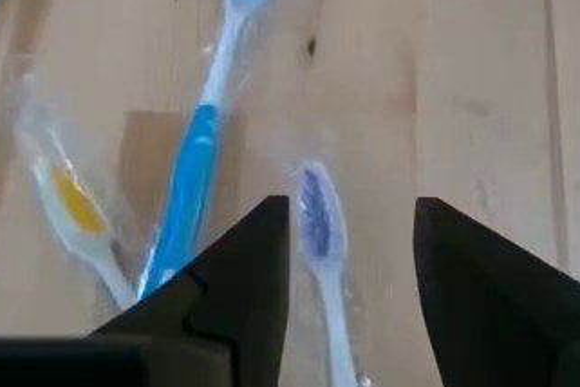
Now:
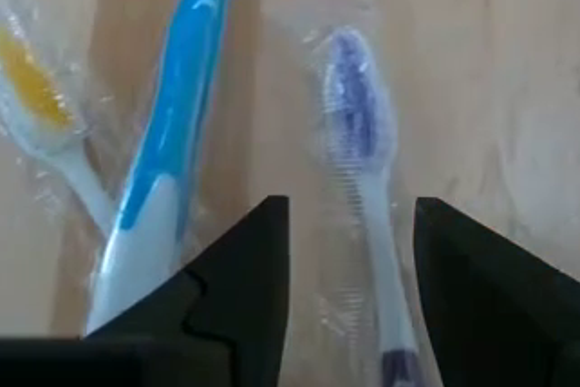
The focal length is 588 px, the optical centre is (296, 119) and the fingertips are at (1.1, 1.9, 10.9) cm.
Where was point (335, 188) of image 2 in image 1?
[301, 282]
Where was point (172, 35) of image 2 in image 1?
[178, 164]
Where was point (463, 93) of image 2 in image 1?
[396, 207]
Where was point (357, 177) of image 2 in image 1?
[318, 273]
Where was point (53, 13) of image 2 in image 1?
[91, 147]
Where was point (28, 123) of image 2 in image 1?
[73, 232]
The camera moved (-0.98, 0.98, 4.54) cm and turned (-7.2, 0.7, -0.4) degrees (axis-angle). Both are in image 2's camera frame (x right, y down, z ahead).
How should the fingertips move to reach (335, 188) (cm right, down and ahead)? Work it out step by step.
Same point in image 1: (301, 282)
Lens distortion: small
With the camera's turn undone = (301, 282) rotated by (7.2, -0.7, 0.4) degrees = (293, 205)
Shift in x = 293 - 335 = -42 px
Pixels from centre = 293 - 296 = -3 px
Depth = (focal length × move right - pixels from centre × move ahead) / shift = (588 × (-0.98) - (-3) × 4.54) / (-42) = (-576.24 - (-13.62)) / (-42) = -562.62 / (-42) = 13.4 cm
Right of the camera = (x - centre x) × depth / focal length = (335 - 296) × 13.4 / 588 = 0.9 cm
Down from the camera = (y - centre y) × depth / focal length = (188 - 119) × 13.4 / 588 = 1.6 cm
From the fingertips = (right, down, depth) - fingertips = (0.9, 1.6, 13.4) - (1.1, 1.9, 10.9) = (-0.2, -0.3, 2.5) cm
Between the fingers? no
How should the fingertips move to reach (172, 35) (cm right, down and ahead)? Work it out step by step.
Same point in image 1: (178, 164)
Lens distortion: small
With the camera's turn undone = (178, 164) rotated by (7.2, -0.7, 0.4) degrees = (171, 89)
Shift in y = 89 - 35 = 54 px
Pixels from centre = 89 - 119 = -30 px
Depth = (focal length × move down - pixels from centre × move ahead) / shift = (588 × 0.98 - (-30) × 4.54) / 54 = (576.24 - (-136.2)) / 54 = 712.44 / 54 = 13.2 cm
Right of the camera = (x - centre x) × depth / focal length = (172 - 296) × 13.2 / 588 = -2.8 cm
Down from the camera = (y - centre y) × depth / focal length = (35 - 119) × 13.2 / 588 = -1.9 cm
From the fingertips = (right, down, depth) - fingertips = (-2.8, -1.9, 13.2) - (1.1, 1.9, 10.9) = (-3.9, -3.8, 2.3) cm
Between the fingers? no
